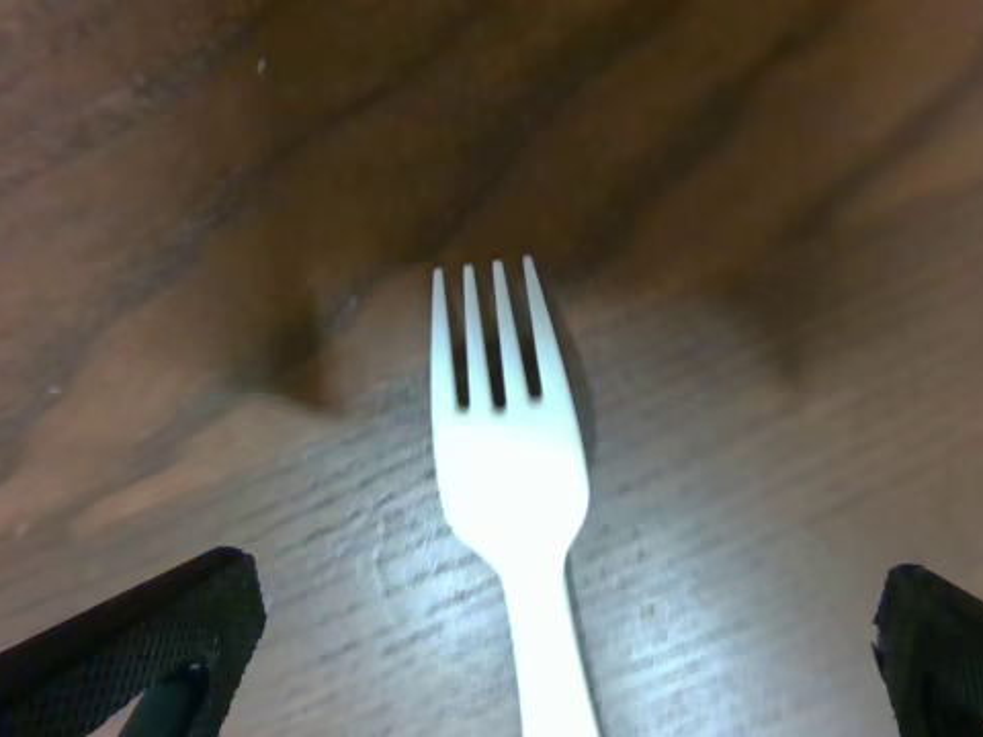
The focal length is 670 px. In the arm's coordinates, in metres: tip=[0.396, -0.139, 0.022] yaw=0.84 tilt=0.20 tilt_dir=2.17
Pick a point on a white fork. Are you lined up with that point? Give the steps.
White fork: at (508, 449)
Spot straight below the gripper: (557, 530)
Offset right in the image ≈ -0.008 m
Offset up in the image ≈ 0.015 m
Image right, in the arm's axes = (cos(yaw), sin(yaw)) = (cos(0.84), sin(0.84)) = (0.667, 0.745)
Image up, in the arm's axes = (-sin(yaw), cos(yaw)) = (-0.745, 0.667)
Move = offset right · image right + offset up · image up = -0.008 · (0.667, 0.745) + 0.015 · (-0.745, 0.667) = (-0.017, 0.004) m
Goal = tip + move = (0.396, -0.139) + (-0.017, 0.004) = (0.379, -0.135) m
Distance to move = √((-0.017)² + 0.004²) = 0.017 m
Lined up (within 0.02 m)? 0.017 < 0.02, so yes
